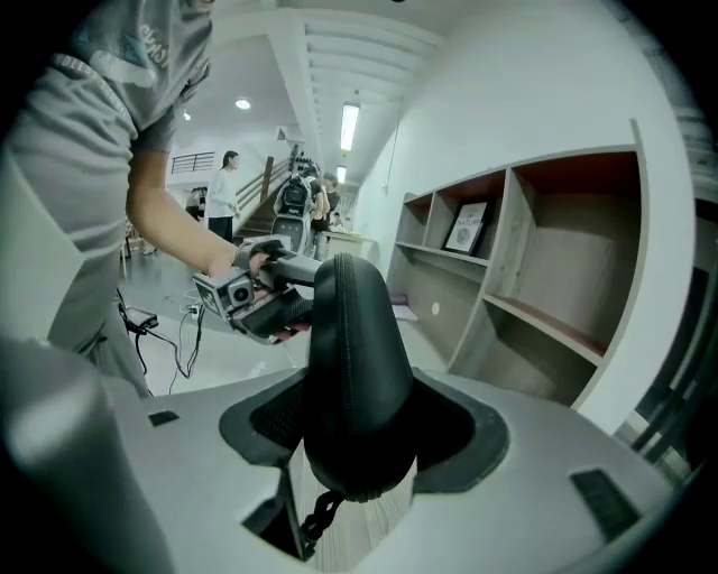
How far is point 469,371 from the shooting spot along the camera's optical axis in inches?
14.96

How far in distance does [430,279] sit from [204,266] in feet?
2.49

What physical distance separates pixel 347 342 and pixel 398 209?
4.465ft

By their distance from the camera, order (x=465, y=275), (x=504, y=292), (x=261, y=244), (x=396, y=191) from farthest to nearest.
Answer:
(x=396, y=191) > (x=465, y=275) > (x=504, y=292) > (x=261, y=244)

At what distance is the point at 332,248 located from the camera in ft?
4.47

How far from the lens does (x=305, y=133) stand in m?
2.21

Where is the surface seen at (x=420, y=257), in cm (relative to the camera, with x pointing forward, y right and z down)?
(82.2, 30.3, -15.2)

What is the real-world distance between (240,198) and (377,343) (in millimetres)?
4339

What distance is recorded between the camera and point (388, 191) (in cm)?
157.3

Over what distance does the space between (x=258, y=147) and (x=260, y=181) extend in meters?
0.83

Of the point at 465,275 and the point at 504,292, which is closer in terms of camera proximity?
the point at 504,292

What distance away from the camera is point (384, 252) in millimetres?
1452

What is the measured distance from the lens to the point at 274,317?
0.18 metres

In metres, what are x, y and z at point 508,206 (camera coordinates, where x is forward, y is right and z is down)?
(0.259, 0.301, -0.163)

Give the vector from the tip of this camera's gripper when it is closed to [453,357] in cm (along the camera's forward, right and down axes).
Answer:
(25.4, 23.2, 11.5)

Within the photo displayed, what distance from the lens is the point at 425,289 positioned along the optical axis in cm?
75.6

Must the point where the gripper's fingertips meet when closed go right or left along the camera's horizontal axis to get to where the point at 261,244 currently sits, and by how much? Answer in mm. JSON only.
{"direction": "left", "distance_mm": 127}

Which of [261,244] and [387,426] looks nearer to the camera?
[387,426]

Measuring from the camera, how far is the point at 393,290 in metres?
0.95

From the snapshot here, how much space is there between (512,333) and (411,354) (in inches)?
12.23

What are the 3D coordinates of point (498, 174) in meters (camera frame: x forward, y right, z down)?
(0.278, 0.315, -0.257)

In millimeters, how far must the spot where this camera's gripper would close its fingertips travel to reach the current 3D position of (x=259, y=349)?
1206

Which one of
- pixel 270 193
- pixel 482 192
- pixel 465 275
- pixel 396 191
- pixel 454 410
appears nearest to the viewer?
pixel 454 410

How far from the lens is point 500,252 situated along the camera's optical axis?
0.29m

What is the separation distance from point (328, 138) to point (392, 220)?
263.4 centimetres

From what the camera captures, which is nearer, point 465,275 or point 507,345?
point 507,345

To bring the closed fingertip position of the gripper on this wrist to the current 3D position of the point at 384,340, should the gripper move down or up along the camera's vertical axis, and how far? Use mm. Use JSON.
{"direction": "up", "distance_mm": 21}
